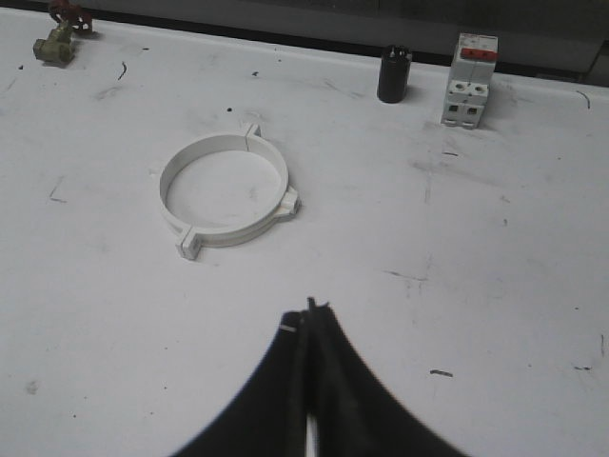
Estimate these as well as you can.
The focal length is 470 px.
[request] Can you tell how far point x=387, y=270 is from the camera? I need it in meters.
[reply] 0.383 meters
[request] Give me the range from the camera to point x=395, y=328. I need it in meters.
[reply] 0.354 meters
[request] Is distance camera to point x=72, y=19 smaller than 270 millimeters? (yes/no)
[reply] no
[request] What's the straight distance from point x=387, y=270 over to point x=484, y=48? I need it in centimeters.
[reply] 23.2 centimeters
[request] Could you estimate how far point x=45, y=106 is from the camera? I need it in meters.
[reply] 0.521 meters
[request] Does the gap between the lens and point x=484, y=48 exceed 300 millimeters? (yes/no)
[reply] yes
